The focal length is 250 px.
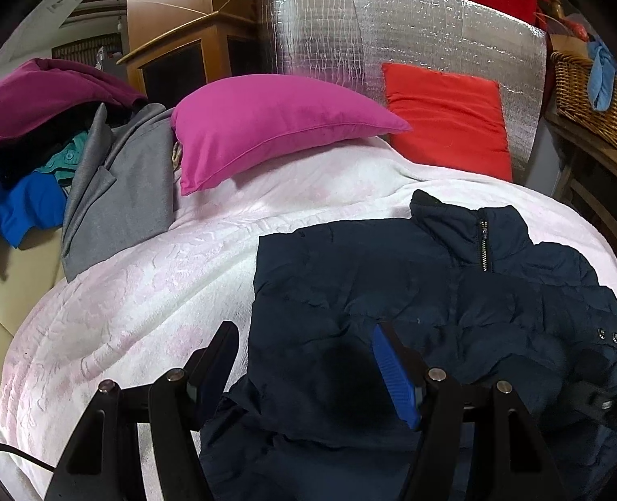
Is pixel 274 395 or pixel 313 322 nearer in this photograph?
pixel 274 395

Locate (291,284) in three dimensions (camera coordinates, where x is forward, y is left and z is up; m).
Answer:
(0.201, 0.014, -0.028)

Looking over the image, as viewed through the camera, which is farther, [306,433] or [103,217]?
[103,217]

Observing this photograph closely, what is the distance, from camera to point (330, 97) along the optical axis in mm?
339

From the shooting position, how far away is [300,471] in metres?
0.110

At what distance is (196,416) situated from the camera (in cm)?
5.9

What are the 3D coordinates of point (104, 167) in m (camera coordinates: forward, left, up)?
(0.361, 0.415, 0.178)

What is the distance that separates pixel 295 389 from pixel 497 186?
563 mm

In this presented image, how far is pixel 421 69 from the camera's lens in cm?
55.2

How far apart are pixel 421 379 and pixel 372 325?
97 millimetres

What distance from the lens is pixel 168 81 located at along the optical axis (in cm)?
56.2

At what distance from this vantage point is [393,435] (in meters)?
0.121

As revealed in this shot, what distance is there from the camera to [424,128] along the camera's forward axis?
0.543 metres

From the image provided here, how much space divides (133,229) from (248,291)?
268 millimetres

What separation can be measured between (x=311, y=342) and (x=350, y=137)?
1.132 feet

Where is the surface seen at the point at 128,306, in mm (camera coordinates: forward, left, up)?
(244, 223, -67)

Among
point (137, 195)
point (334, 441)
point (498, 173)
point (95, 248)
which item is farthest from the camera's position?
point (498, 173)

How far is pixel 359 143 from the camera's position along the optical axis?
430mm

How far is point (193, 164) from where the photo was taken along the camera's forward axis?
294mm

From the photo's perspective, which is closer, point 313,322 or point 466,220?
point 313,322

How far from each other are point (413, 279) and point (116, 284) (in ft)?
1.222

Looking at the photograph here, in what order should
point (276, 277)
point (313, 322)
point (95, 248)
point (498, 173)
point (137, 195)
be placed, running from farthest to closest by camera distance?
point (498, 173) > point (137, 195) > point (95, 248) > point (276, 277) > point (313, 322)

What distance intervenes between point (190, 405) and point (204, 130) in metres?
0.332
